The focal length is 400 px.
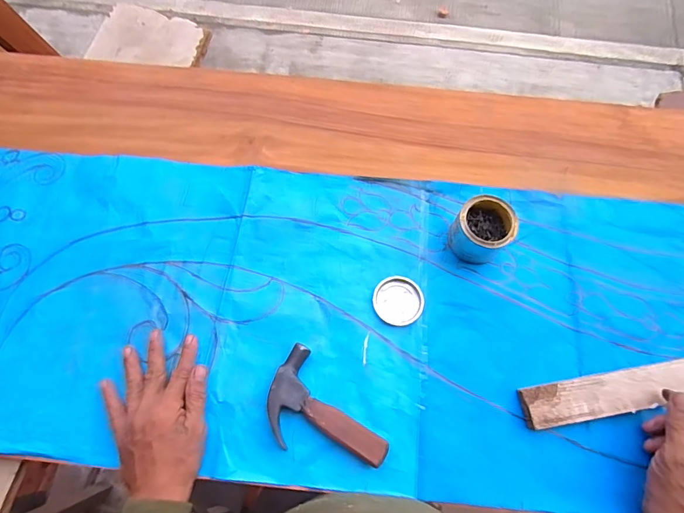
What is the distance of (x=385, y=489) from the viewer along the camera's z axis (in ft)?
1.468

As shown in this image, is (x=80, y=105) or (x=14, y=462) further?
(x=80, y=105)

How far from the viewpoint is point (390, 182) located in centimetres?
58.4

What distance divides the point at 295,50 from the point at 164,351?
197.4cm

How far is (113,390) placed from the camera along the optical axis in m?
0.470

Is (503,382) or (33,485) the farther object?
(33,485)

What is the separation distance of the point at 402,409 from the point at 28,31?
132.3 cm

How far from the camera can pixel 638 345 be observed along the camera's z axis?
1.640ft

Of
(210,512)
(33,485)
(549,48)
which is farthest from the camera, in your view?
(549,48)

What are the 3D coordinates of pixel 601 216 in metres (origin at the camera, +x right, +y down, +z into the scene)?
(0.370, -0.057, 0.569)

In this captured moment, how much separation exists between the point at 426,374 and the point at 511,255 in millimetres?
204

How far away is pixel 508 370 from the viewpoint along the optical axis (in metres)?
0.491

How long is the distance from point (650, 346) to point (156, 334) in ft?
2.014

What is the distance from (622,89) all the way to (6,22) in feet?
7.892

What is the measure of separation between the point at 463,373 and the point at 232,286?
0.314 metres

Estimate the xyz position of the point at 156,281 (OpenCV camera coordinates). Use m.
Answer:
(-0.246, 0.034, 0.529)

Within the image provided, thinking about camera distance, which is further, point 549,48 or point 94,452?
point 549,48

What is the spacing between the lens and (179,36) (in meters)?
0.713

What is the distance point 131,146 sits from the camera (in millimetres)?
614

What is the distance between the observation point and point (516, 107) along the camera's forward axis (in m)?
0.633

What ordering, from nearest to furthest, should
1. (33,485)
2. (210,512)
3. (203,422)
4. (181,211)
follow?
(203,422) → (181,211) → (210,512) → (33,485)

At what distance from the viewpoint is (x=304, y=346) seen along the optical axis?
488 mm

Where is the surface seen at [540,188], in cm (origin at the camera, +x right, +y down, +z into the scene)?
(29.4, -10.0, 59.2)
